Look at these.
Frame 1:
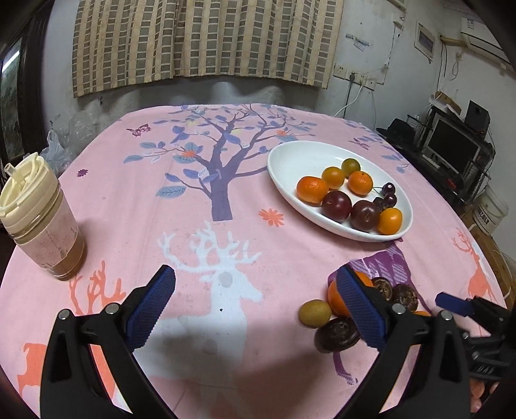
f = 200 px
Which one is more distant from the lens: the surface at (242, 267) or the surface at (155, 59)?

The surface at (155, 59).

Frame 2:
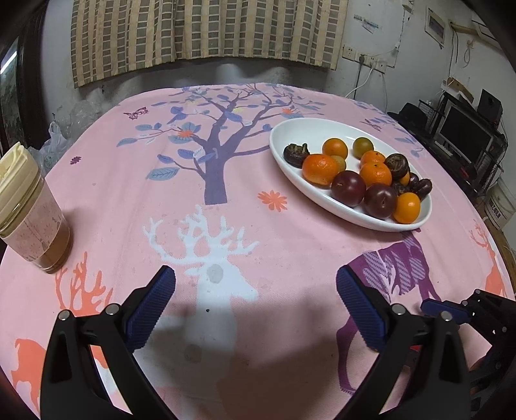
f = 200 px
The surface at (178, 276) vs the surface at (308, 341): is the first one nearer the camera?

No.

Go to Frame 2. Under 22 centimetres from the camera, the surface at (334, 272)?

Yes.

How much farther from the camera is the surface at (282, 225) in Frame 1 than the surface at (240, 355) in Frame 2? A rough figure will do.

13 centimetres.

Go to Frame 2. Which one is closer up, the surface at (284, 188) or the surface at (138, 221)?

The surface at (138, 221).

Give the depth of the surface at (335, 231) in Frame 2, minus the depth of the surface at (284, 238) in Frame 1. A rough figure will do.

-3 centimetres.

